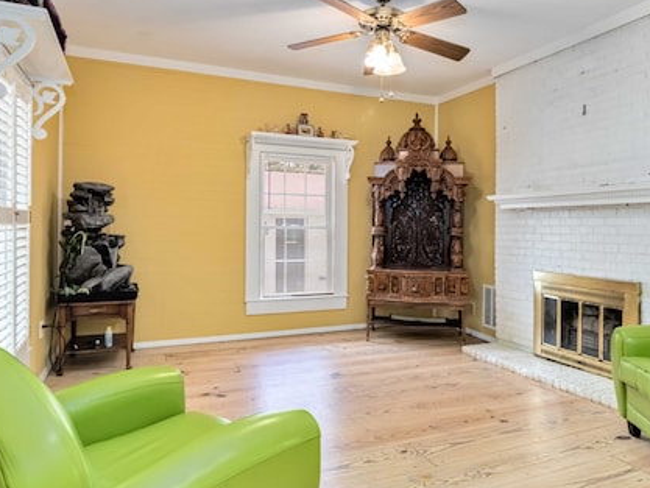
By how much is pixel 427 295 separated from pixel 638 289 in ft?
6.36

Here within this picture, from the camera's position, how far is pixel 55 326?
158 inches

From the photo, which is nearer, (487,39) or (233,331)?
(487,39)

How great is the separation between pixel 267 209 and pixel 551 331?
3.02 m

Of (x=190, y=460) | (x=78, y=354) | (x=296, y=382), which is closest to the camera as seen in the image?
(x=190, y=460)

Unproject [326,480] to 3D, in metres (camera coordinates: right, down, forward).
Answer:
(0.01, 1.11, 2.24)

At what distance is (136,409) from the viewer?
1.80 metres

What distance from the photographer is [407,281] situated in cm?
490

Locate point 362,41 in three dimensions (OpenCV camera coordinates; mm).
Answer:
(325, -1715, 4068)

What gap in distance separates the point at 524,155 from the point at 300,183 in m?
2.33

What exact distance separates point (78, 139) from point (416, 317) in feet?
12.6

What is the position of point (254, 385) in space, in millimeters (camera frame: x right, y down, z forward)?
(-513, 1056, 3593)

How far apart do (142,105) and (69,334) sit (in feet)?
7.13

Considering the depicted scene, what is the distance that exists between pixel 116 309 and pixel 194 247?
1.13 metres

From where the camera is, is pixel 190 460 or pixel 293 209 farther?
pixel 293 209

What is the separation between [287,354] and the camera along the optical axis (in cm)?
445

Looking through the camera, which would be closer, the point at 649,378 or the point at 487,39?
the point at 649,378

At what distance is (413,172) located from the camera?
5.11 meters

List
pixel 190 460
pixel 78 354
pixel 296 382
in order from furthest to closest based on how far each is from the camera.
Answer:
pixel 78 354 > pixel 296 382 > pixel 190 460

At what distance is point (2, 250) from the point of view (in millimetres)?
2391

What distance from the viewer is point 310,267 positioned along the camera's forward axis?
212 inches

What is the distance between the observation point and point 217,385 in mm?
3598

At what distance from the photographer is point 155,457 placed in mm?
1529
